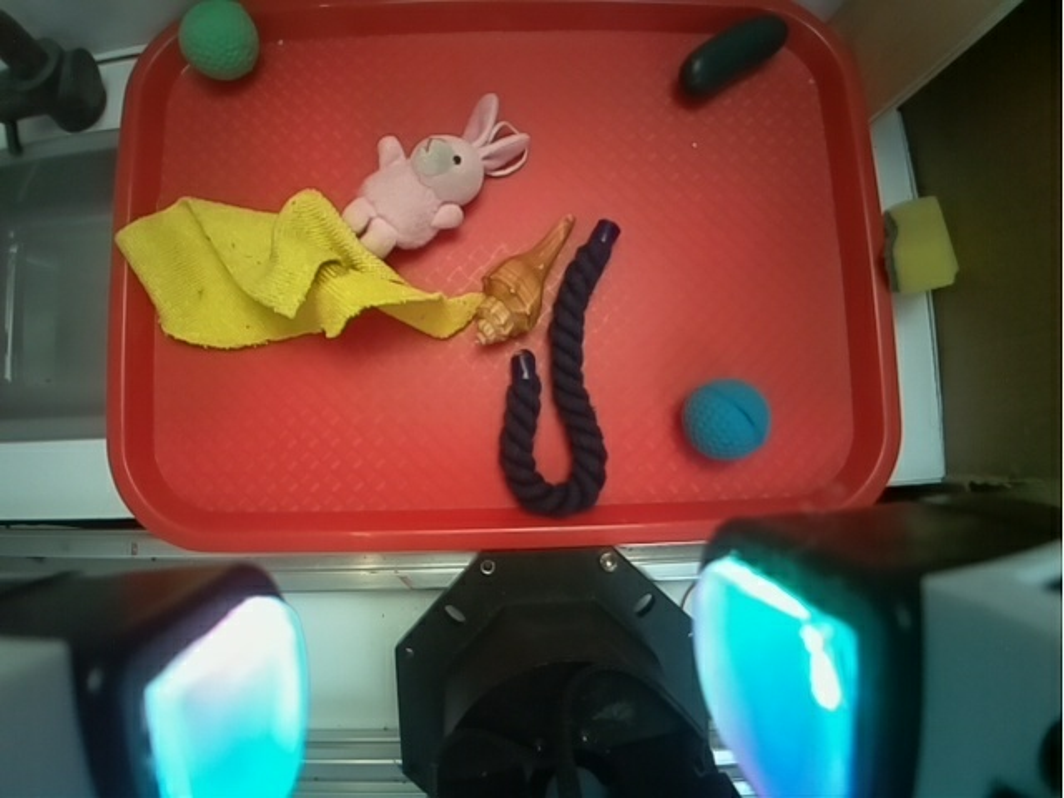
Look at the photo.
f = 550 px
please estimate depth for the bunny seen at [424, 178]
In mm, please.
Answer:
About 276 mm from the camera.
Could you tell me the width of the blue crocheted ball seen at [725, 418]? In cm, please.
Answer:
roughly 4.2 cm
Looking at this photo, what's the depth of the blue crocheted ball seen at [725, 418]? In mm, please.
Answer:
I'd estimate 268 mm.
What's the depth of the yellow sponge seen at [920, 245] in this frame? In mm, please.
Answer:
I'd estimate 274 mm.
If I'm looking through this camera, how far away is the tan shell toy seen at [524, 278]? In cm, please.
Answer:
Around 28.1 cm.
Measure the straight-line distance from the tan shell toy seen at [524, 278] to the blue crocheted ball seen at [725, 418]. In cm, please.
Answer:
Estimated: 12.2 cm.
